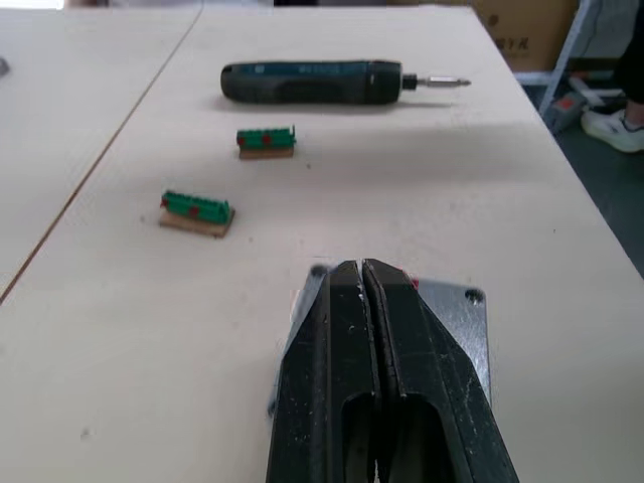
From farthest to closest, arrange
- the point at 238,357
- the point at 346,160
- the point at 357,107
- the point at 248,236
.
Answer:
the point at 357,107 > the point at 346,160 > the point at 248,236 > the point at 238,357

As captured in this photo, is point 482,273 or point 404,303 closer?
point 404,303

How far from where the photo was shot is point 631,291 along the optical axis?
23.4 centimetres

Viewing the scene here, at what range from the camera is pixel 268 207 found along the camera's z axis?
0.292 metres

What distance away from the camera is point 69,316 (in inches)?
9.19

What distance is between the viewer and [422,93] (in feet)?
1.315

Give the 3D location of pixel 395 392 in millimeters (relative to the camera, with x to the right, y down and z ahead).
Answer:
(11, 23, 58)

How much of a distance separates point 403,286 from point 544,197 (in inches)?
10.48

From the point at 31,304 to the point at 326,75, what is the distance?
0.968 ft

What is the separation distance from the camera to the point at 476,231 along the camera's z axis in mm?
270

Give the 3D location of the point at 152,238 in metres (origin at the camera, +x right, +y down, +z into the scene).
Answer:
(-0.117, 0.000, 0.274)

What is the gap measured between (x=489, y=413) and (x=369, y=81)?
1.154 ft

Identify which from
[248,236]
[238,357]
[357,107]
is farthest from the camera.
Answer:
[357,107]

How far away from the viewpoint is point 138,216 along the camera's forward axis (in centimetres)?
28.9

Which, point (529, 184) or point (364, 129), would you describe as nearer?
point (529, 184)

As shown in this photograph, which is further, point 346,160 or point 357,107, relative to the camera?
point 357,107

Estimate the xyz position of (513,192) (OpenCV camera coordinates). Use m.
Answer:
(0.145, -0.035, 0.297)

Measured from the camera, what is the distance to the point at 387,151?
33.6cm

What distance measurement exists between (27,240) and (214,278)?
0.471 ft

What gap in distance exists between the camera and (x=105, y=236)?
0.277m

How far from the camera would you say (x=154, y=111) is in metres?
0.391

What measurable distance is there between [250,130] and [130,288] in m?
0.159

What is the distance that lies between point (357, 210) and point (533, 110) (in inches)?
8.79
